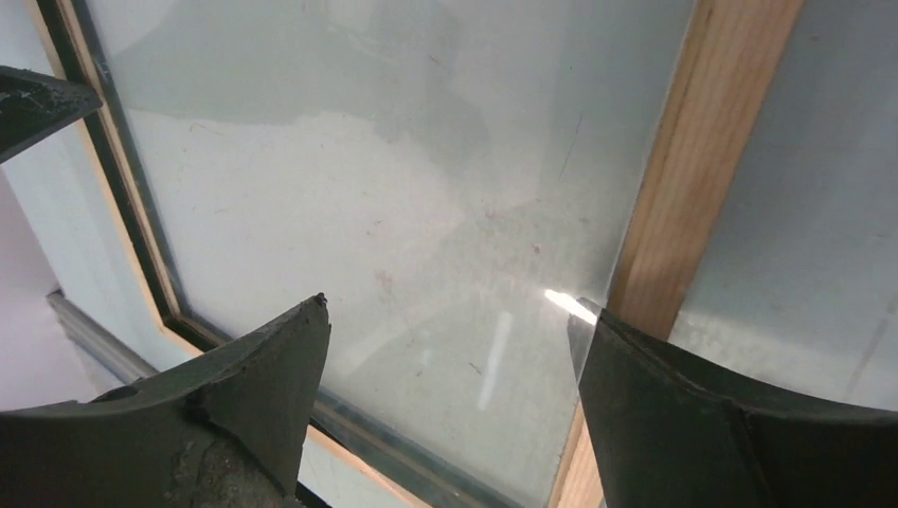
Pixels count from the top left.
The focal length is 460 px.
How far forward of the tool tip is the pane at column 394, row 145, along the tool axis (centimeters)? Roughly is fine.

6

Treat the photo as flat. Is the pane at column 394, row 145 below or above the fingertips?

above

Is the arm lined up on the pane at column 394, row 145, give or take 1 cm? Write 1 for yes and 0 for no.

0

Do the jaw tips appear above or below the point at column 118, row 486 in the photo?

above

